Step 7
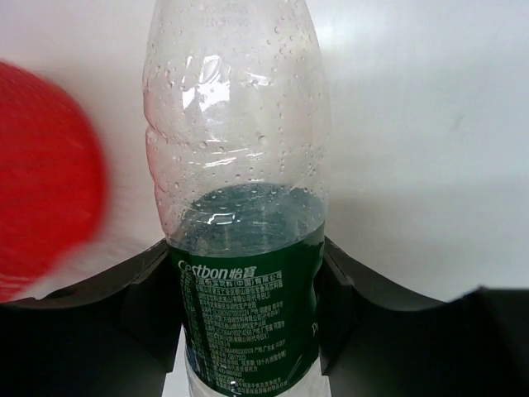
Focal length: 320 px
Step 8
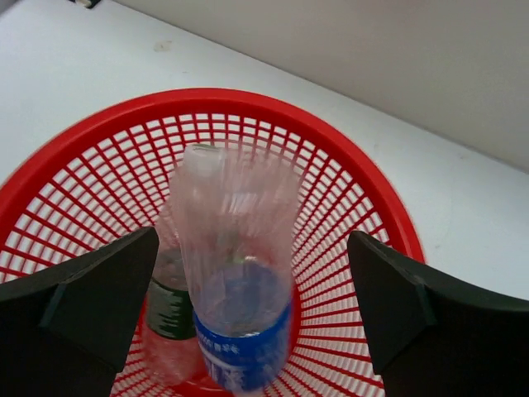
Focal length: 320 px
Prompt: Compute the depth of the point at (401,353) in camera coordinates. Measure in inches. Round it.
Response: 4

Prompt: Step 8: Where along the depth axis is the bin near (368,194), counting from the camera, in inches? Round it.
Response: 9

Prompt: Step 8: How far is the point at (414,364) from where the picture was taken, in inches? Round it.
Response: 3

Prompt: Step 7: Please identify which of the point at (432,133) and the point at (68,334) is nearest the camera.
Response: point at (68,334)

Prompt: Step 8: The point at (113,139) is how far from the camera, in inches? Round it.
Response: 9

